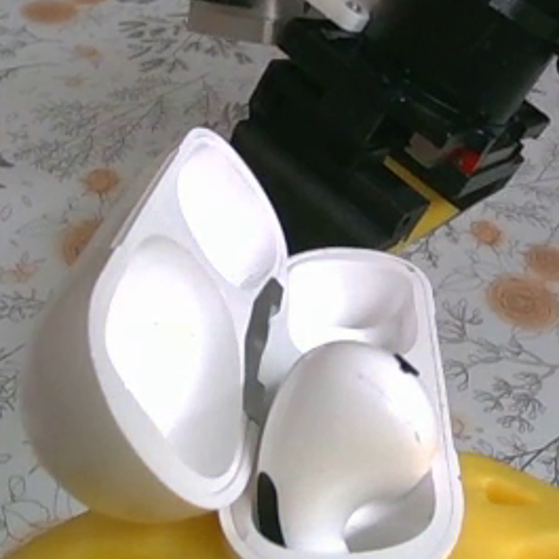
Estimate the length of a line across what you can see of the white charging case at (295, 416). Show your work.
Physical size ≈ 3.8 cm
Endpoints: (74, 268), (460, 526)
Apparent size = sqrt((460 - 74)^2 + (526 - 268)^2) = 464 px
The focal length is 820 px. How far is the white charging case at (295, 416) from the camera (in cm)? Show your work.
Distance = focal length * physical size / apparent size = 820 * 3.8 / 464 = 6.7 cm
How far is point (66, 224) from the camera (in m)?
0.431
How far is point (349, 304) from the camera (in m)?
0.107
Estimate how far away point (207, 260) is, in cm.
9.0
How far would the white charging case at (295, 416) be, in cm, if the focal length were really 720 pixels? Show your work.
Distance = focal length * physical size / apparent size = 720 * 3.8 / 464 = 5.9 cm
